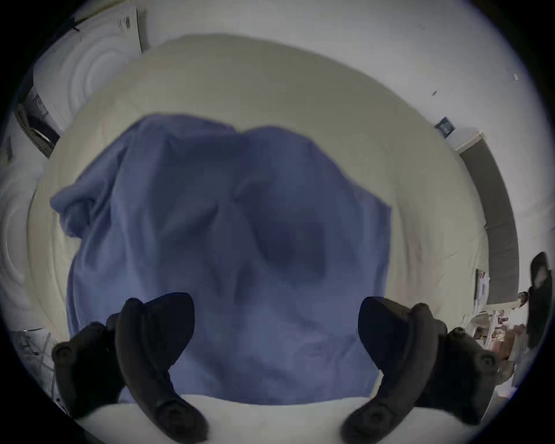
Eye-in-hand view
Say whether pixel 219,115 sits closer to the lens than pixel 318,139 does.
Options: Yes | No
Yes
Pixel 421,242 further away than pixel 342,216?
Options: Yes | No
Yes
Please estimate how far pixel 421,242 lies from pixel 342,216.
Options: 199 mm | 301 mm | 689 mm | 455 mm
199 mm
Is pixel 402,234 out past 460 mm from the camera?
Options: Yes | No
No
